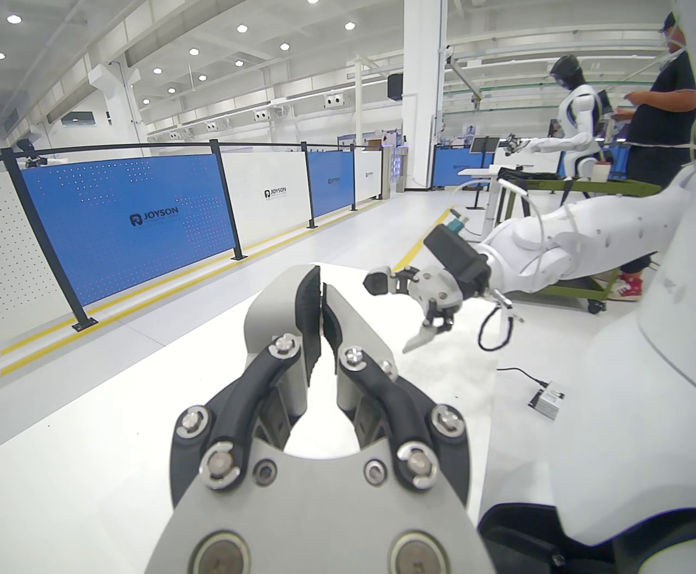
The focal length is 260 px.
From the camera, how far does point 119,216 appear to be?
5.967ft

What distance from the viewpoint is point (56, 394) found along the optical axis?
1180 millimetres

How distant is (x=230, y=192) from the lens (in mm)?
2612

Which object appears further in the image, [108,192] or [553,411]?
[108,192]

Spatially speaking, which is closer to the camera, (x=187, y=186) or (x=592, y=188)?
(x=592, y=188)

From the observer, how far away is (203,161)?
2.294m

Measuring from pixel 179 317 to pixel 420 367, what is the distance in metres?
1.768

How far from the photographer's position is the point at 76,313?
1.682 metres

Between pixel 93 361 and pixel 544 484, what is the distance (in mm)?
1981

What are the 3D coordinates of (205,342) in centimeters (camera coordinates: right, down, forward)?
(-26.5, 11.1, 55.1)

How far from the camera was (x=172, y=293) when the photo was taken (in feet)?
6.762

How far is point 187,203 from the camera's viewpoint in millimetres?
2236

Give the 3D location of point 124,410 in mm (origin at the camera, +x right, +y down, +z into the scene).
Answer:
(-328, 193, 399)

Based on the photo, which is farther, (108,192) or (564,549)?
(108,192)

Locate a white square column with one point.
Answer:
(420, 109)

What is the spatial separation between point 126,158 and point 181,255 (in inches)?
32.35

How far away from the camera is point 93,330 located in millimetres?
1642

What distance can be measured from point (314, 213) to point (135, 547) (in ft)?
12.894
